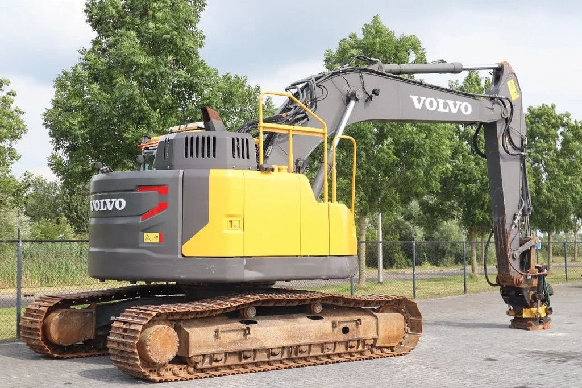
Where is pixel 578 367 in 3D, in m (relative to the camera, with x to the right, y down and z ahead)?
(3.77, 2.28, 9.55)

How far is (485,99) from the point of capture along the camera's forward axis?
1404 cm

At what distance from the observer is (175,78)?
1673 cm

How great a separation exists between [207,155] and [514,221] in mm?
6910

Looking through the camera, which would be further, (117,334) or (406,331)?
(406,331)

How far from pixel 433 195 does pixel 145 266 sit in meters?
23.8

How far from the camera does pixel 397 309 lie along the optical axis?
11188mm

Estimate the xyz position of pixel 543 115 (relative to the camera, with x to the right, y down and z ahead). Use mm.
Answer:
(12103, -3744, 34875)

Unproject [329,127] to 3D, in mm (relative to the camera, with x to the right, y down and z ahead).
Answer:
(616, -1063, 11688)

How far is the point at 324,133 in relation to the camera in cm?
1077

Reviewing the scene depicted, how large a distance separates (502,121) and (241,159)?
21.2ft

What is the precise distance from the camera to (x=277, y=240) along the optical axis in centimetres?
973

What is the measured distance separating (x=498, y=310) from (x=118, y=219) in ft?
37.0

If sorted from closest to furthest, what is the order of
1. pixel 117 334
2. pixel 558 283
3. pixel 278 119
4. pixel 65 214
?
1. pixel 117 334
2. pixel 278 119
3. pixel 558 283
4. pixel 65 214

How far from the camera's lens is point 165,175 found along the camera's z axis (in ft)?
31.0

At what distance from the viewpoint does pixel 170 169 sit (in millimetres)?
9680

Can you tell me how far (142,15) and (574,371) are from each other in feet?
41.7

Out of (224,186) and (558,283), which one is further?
(558,283)

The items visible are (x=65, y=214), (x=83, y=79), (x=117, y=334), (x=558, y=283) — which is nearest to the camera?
(x=117, y=334)

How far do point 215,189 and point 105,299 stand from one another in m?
3.20

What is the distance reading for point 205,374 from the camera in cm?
908

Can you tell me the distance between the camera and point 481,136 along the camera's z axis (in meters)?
31.6

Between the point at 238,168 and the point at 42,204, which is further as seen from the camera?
the point at 42,204
